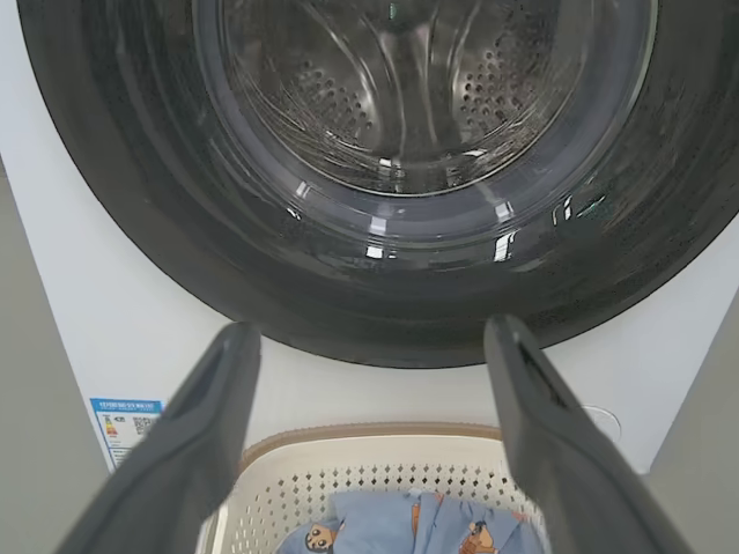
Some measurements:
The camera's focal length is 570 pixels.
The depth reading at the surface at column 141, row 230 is 401 mm.
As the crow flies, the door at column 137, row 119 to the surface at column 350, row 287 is 187 mm.
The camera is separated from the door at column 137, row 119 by 363 mm.
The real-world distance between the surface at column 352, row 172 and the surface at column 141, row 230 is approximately 161 mm.
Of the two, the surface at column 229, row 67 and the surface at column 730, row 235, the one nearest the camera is the surface at column 229, row 67.
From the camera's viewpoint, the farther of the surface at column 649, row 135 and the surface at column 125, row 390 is the surface at column 125, row 390.
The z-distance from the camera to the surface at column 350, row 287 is 432 mm.
